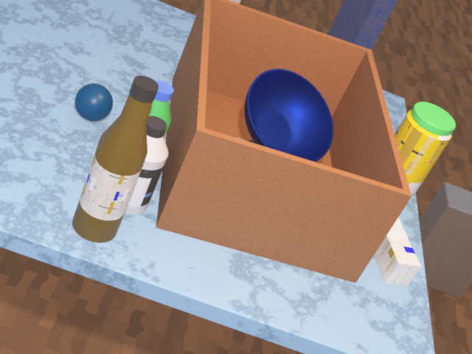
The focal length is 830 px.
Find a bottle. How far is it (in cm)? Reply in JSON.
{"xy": [116, 167], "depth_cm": 98.7}
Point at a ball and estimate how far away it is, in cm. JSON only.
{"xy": [94, 102], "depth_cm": 122.0}
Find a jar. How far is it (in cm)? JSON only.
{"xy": [422, 140], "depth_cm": 134.6}
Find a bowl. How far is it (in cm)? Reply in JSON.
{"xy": [288, 115], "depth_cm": 131.5}
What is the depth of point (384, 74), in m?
3.786
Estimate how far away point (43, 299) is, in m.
2.047
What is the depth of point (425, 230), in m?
2.573
